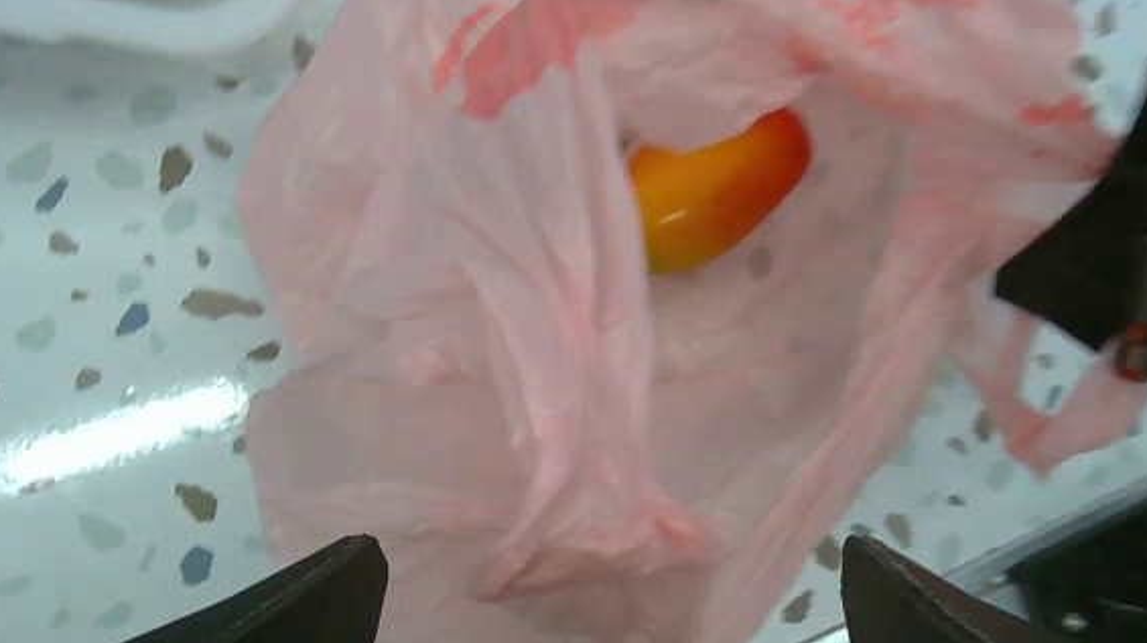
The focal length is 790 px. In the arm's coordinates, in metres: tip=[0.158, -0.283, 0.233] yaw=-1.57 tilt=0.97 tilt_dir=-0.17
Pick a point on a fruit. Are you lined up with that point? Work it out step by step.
Fruit: at (705, 195)
Going straight down, the gripper lands at: (511, 529)
Gap right in the image: about 0.075 m
Gap up in the image: about 0.142 m
Image right, in the arm's axes = (cos(yaw), sin(yaw)) = (cos(-1.57), sin(-1.57)) = (0.001, -1.000)
Image up, in the arm's axes = (-sin(yaw), cos(yaw)) = (1.000, 0.001)
Move = gap right * image right + gap up * image up = 0.075 * (0.001, -1.000) + 0.142 * (1.000, 0.001) = (0.142, -0.075) m
Goal = tip + move = (0.158, -0.283) + (0.142, -0.075) = (0.300, -0.358) m
Distance to move = sqrt(0.142^2 + (-0.075)^2) = 0.161 m
Lined up (within 0.02 m)? 0.161 >= 0.02, so no
